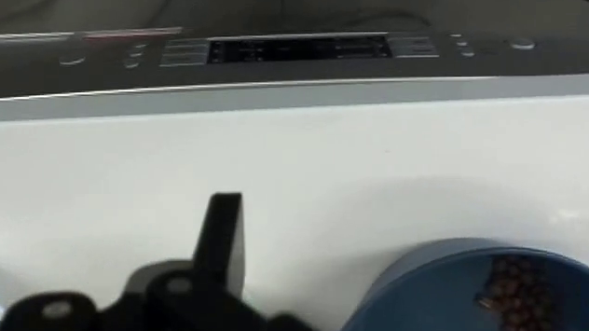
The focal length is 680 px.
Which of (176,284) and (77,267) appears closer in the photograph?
(176,284)

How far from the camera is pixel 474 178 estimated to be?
0.390m

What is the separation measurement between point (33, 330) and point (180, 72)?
0.323 meters

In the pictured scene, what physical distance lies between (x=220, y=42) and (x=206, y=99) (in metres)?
0.097

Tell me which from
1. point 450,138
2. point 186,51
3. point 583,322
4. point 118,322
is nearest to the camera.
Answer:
point 118,322

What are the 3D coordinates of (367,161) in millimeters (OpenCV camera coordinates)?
(41, -2, 383)

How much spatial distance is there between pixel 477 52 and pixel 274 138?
5.90 inches

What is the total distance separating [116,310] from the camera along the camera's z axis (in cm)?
11.9

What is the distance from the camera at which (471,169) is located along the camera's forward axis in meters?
0.387

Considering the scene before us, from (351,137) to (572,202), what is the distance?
138 mm

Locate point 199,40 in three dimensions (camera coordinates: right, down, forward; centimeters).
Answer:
(-6.5, -8.7, 46.9)

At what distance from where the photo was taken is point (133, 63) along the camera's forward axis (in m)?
0.433

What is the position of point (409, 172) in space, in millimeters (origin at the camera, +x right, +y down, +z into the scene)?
(65, 3, 386)

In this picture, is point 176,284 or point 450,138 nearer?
point 176,284

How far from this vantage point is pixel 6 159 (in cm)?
37.6

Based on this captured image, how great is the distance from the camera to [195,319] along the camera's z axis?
0.353ft

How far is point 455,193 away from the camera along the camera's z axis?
393mm

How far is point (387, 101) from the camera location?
0.371 meters

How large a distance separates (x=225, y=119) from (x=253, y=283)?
0.106m

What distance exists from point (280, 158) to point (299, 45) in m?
0.108

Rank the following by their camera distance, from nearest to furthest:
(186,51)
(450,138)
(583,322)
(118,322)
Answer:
(118,322)
(450,138)
(583,322)
(186,51)

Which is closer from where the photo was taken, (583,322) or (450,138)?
(450,138)

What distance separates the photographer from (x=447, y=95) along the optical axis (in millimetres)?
374
